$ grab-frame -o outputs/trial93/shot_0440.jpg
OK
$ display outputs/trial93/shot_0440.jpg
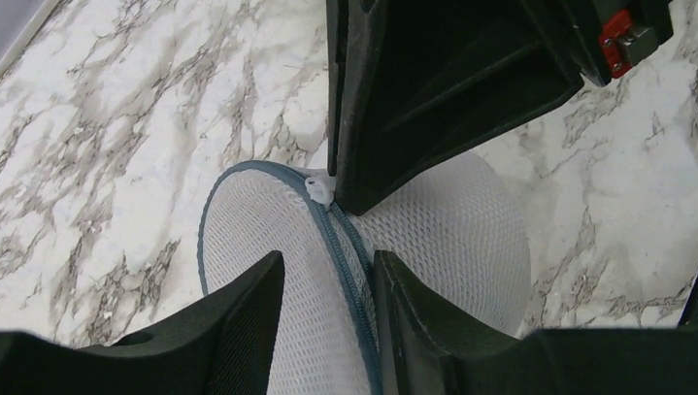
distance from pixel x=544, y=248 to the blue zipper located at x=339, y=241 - 23.4 cm
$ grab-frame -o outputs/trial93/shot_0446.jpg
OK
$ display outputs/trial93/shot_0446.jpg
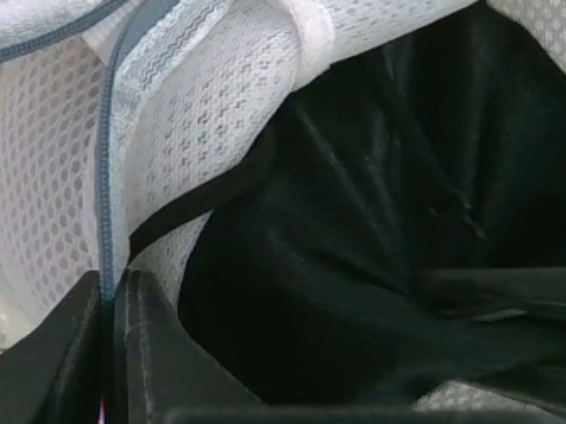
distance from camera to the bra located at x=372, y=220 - 15.3 cm
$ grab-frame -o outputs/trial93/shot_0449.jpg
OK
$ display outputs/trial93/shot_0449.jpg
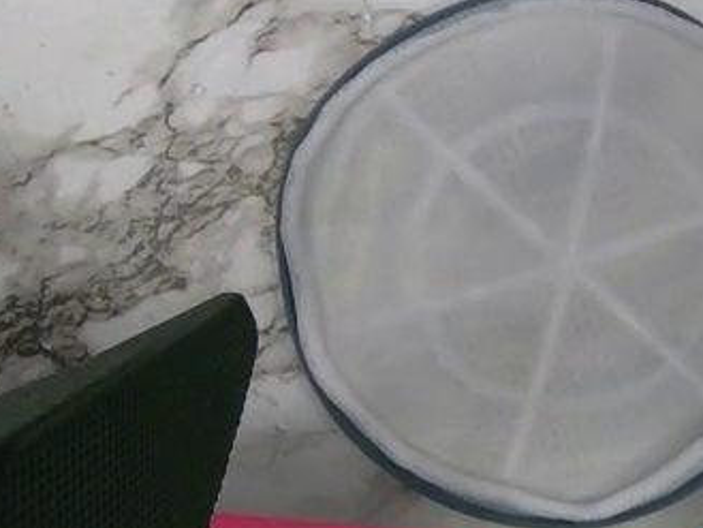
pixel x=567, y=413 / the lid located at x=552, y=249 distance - 5.1 cm
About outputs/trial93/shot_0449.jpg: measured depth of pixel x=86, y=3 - 27.9 cm
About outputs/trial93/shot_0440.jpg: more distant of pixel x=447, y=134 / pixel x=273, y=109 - Pixel x=273, y=109
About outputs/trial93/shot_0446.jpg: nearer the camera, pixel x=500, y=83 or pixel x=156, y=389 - Pixel x=156, y=389
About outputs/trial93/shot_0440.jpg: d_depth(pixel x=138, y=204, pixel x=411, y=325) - 32.0 cm
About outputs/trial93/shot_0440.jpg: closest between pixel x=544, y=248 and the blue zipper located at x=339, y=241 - The blue zipper located at x=339, y=241
